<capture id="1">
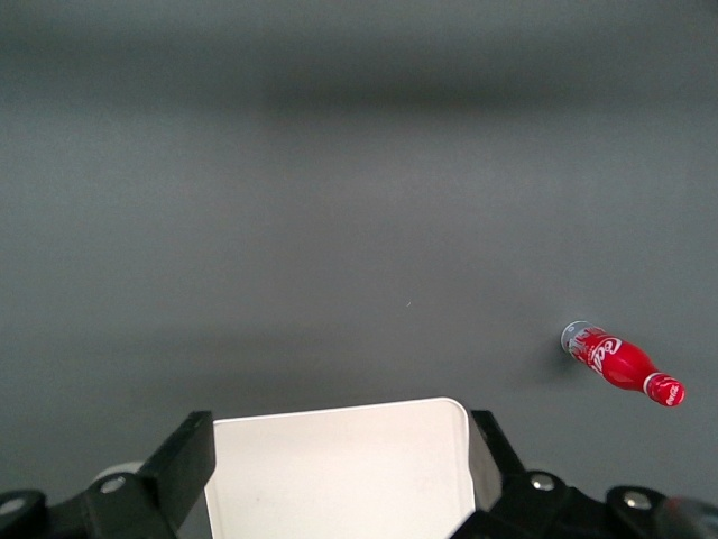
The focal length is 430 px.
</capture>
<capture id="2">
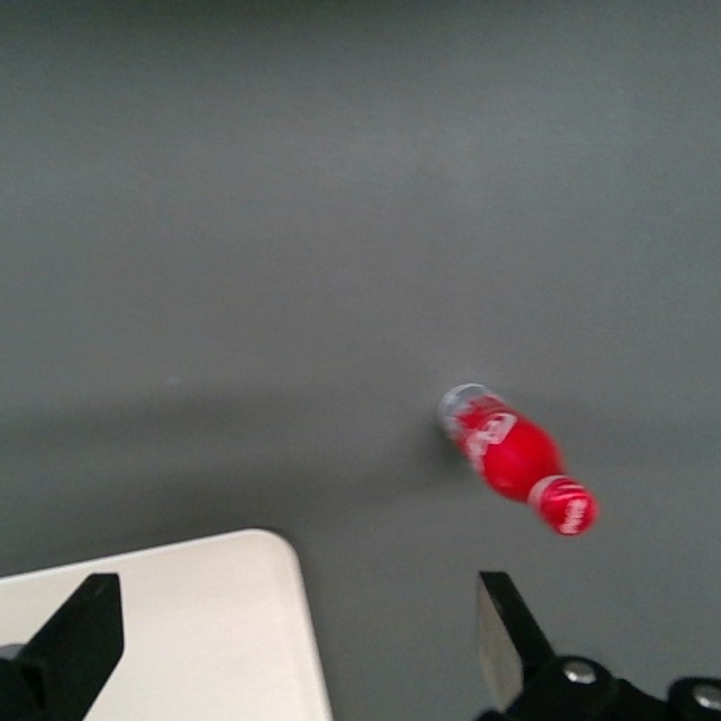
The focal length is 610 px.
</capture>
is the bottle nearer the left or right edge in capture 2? right
